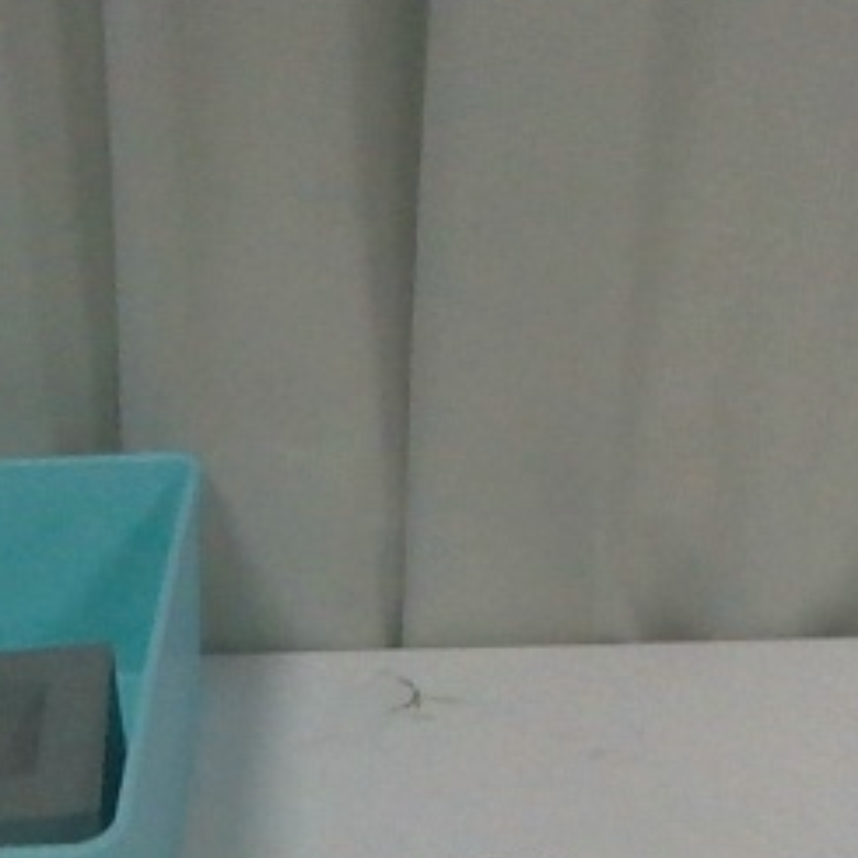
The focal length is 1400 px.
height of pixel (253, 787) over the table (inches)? roughly 0.0 in
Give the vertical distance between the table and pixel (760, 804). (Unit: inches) roughly 0.0 in
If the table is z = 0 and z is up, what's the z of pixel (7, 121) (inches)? roughly 9.1 in
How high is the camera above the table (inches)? roughly 13.6 in
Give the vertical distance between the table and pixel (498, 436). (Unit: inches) roughly 4.2 in
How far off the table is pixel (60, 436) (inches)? roughly 4.2 in
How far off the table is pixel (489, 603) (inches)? roughly 0.9 in
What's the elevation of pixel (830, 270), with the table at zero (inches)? roughly 6.7 in
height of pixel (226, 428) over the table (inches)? roughly 4.3 in
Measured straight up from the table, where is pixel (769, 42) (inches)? roughly 9.9 in
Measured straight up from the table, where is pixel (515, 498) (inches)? roughly 3.0 in
